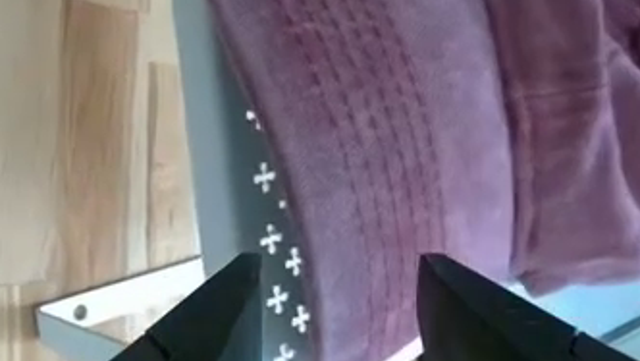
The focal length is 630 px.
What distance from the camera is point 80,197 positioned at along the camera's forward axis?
266 millimetres

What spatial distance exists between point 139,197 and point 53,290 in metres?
0.057

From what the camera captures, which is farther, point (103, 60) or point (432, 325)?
point (103, 60)

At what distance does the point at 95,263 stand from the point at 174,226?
45 millimetres

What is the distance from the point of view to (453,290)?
0.295 ft

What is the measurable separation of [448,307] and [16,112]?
8.37 inches

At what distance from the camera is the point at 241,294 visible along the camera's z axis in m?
0.087

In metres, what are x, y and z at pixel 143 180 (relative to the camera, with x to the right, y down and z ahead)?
(-0.082, 0.000, 0.289)

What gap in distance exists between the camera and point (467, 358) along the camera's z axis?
3.31 inches

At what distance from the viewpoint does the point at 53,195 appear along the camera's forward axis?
0.256 m

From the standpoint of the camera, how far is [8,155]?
24.1 centimetres

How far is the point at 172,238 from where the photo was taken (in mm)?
301

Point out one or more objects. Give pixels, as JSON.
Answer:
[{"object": "hat", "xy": [490, 53]}]

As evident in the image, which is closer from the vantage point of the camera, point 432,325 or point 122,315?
point 432,325

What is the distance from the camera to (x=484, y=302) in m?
0.085

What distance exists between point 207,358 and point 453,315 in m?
0.037

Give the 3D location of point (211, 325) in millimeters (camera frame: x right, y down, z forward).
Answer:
(-13, 18, 77)
